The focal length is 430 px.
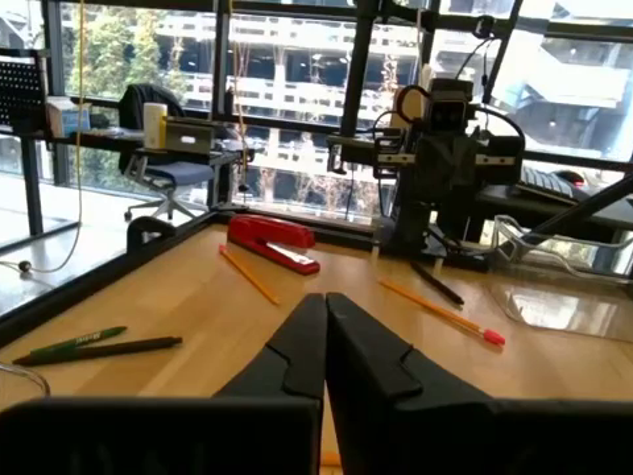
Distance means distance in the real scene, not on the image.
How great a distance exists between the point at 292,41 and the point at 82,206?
88.28 inches

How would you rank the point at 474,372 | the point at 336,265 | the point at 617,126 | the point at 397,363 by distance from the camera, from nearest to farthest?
the point at 397,363
the point at 474,372
the point at 336,265
the point at 617,126

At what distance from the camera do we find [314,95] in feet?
10.123

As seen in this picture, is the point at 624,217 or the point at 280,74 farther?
the point at 280,74

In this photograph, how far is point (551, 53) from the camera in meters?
2.920

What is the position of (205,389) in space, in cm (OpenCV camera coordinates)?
(-9.8, 13.3, 36.6)

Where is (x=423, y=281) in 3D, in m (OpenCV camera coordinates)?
(0.165, 0.069, 0.673)

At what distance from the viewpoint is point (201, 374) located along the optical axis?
15.15 inches

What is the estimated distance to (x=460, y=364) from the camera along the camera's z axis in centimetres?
45.9

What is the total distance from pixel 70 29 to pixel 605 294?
147.43 inches

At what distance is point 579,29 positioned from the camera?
2870 millimetres

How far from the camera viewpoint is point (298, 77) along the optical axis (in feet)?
10.074

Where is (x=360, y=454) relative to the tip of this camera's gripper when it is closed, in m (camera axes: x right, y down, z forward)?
(0.005, 0.018, -0.035)

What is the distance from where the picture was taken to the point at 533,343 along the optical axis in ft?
1.727

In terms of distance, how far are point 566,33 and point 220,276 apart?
319.4 cm

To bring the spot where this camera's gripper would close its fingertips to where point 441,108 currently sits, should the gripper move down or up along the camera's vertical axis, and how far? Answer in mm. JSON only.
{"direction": "up", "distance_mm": 208}

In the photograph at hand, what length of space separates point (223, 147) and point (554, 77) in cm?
227.5

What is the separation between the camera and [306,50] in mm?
3035

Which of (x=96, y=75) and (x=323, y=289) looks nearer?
(x=323, y=289)

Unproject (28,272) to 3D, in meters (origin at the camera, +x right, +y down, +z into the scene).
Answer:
(-1.668, 0.202, 2.344)

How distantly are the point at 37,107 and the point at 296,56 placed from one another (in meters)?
1.711

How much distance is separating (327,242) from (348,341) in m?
0.714

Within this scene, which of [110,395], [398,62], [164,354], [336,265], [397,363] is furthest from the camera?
[398,62]

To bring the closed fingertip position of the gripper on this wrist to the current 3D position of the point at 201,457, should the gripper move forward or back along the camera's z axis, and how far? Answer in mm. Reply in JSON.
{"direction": "back", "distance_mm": 75}

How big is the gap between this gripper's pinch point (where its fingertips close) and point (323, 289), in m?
0.491

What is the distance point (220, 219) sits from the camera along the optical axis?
0.824 metres
